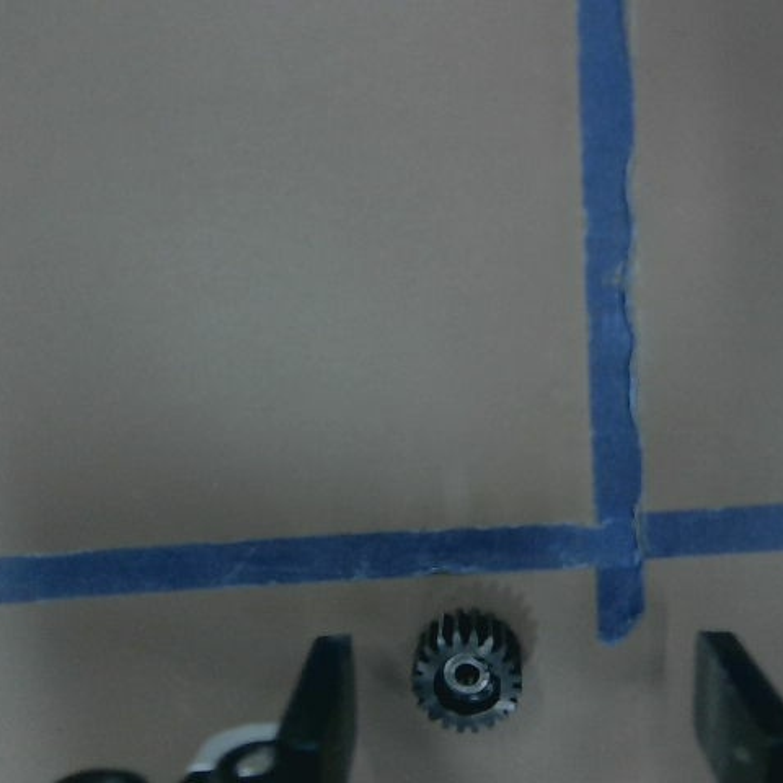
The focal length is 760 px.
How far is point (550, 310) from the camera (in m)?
0.146
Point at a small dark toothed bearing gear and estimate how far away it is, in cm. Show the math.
Pixel: (467, 681)
Opposite edges: (467, 610), (467, 728)
Apparent size = 728 - 610 = 118 px
Actual size ~ 2.3 cm
Depth = focal length * actual size / apparent size = 760 * 2.3 / 118 = 14.8 cm
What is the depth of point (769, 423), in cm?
15.0
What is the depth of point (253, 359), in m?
0.149
